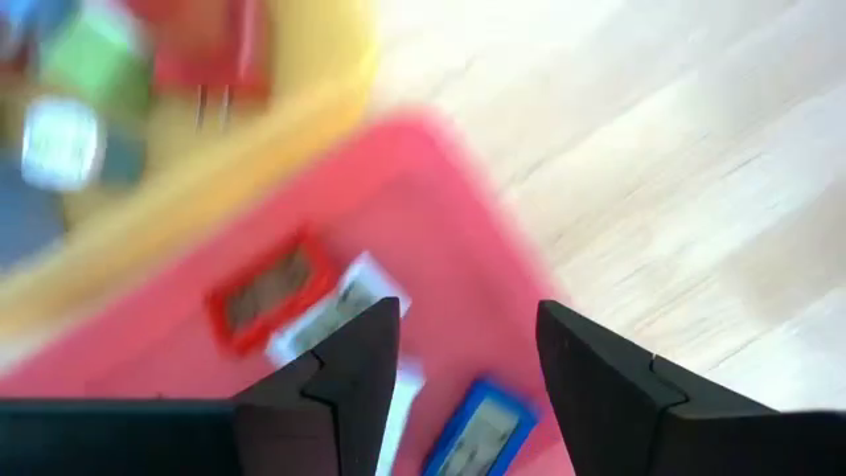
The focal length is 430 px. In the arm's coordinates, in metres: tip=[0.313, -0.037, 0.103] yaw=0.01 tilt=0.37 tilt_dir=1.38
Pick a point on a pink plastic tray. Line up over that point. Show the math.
Pink plastic tray: at (391, 200)
Where the gripper would land: (430, 282)
Offset right in the picture ≈ -0.020 m
Offset up in the picture ≈ 0.042 m
Picture right, in the arm's axes = (cos(yaw), sin(yaw)) = (cos(0.01), sin(0.01)) = (1.000, 0.010)
Picture up, in the arm's axes = (-sin(yaw), cos(yaw)) = (-0.010, 1.000)
Move = offset right * picture right + offset up * picture up = -0.020 * (1.000, 0.010) + 0.042 * (-0.010, 1.000) = (-0.020, 0.042) m
New position = tip + move = (0.313, -0.037) + (-0.020, 0.042) = (0.293, 0.005) m
Length of the move = sqrt((-0.020)^2 + 0.042^2) = 0.047 m
Lined up before moving (within 0.02 m)? 0.047 >= 0.02, so no
